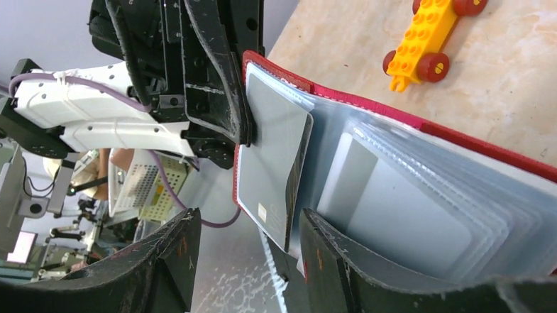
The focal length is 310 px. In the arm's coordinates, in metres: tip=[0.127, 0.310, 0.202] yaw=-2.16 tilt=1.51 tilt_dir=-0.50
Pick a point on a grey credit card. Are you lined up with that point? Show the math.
Grey credit card: at (269, 161)
Spot straight below the gripper: (286, 225)
Error right in the image ≈ 0.011 m, ignoring height (the point only appears left of the landing spot because of the viewpoint)
Error up in the image ≈ 0.028 m
Image right, in the arm's axes = (cos(yaw), sin(yaw)) = (cos(-2.16), sin(-2.16)) = (-0.556, -0.831)
Image up, in the arm's axes = (-sin(yaw), cos(yaw)) = (0.831, -0.556)
Move = error right × image right + error up × image up = 0.011 × (-0.556, -0.831) + 0.028 × (0.831, -0.556) = (0.017, -0.025) m
Target = tip + move = (0.127, 0.310) + (0.017, -0.025) = (0.144, 0.285) m
Length of the move = √(0.017² + (-0.025)²) = 0.030 m
Lined up (within 0.02 m)? 0.030 ≥ 0.02, so no
